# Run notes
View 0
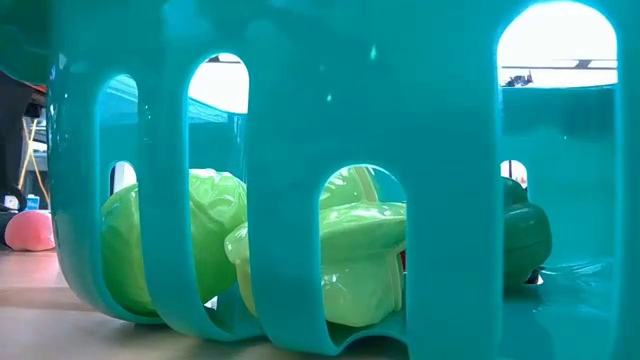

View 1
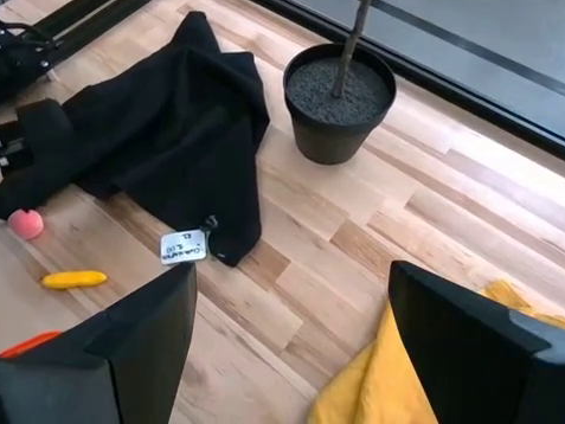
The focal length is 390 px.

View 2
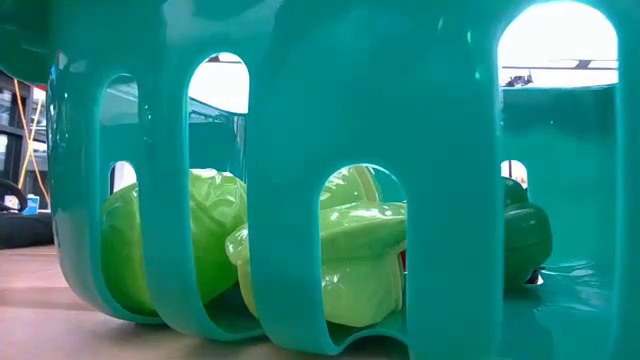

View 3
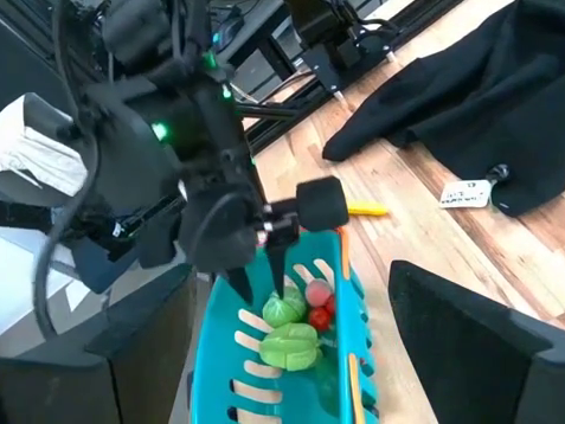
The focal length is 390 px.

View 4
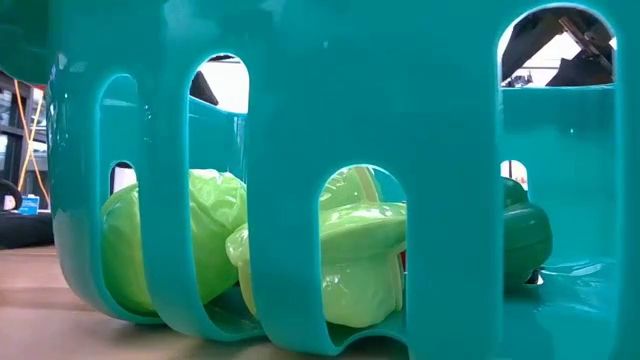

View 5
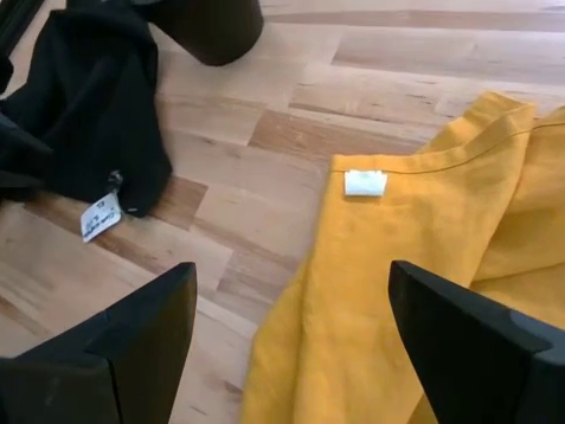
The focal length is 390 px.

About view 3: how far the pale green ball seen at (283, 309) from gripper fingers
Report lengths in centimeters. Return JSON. {"answer_cm": 34.1}
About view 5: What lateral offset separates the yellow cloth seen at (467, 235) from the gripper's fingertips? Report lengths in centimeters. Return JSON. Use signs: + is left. {"left_cm": -10.8}
